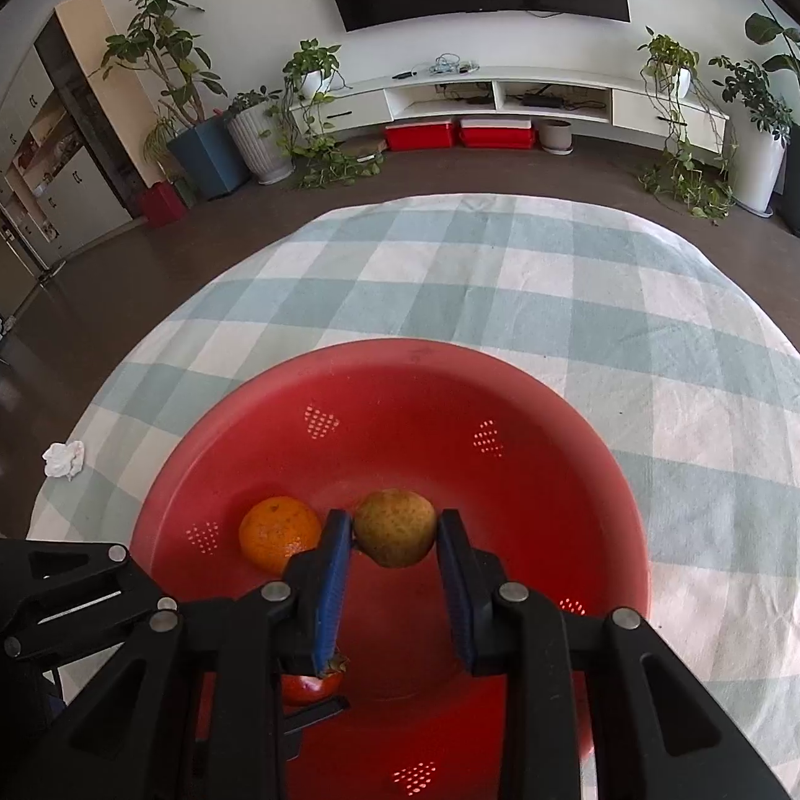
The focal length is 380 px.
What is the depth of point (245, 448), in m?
0.168
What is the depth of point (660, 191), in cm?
103.4
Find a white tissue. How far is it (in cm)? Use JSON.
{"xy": [65, 460], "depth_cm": 23.8}
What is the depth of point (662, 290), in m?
0.209
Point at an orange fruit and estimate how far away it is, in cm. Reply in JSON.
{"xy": [282, 527], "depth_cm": 15.3}
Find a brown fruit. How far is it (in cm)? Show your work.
Pixel: (391, 521)
Edges: (395, 489), (395, 567)
Apparent size = 567 − 489 = 78 px
True size ≈ 2.5 cm
Distance from the camera = focal length × true size / apparent size = 380 × 2.5 / 78 = 12.2 cm
